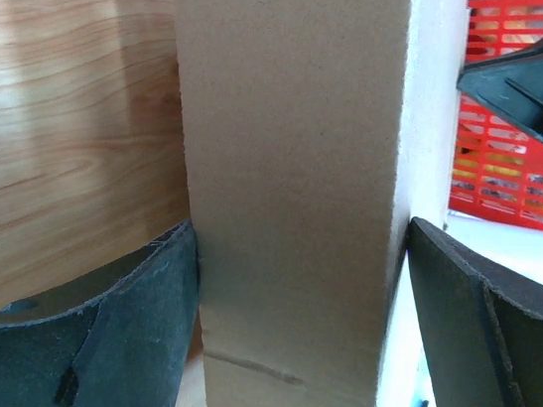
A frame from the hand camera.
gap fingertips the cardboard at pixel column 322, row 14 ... 0.07 meters
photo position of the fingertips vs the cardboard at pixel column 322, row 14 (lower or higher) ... lower
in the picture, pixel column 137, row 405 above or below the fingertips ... below
